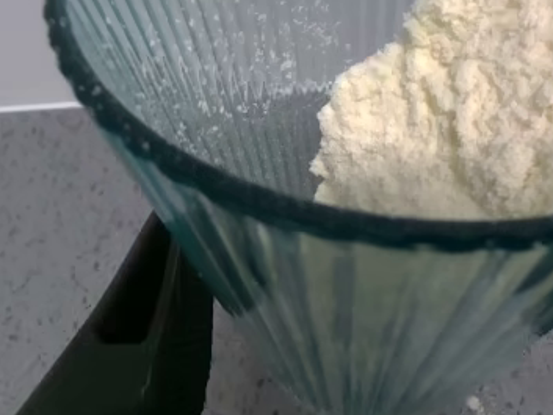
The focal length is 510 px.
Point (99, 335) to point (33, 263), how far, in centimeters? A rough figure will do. Looks like 21 cm.
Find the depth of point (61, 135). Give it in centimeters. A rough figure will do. About 32 cm from the camera.
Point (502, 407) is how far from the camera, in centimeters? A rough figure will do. Around 19 cm.
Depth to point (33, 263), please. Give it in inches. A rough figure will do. About 11 in.
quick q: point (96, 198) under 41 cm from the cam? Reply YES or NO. YES
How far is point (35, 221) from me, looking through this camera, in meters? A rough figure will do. It's about 0.28 m away.
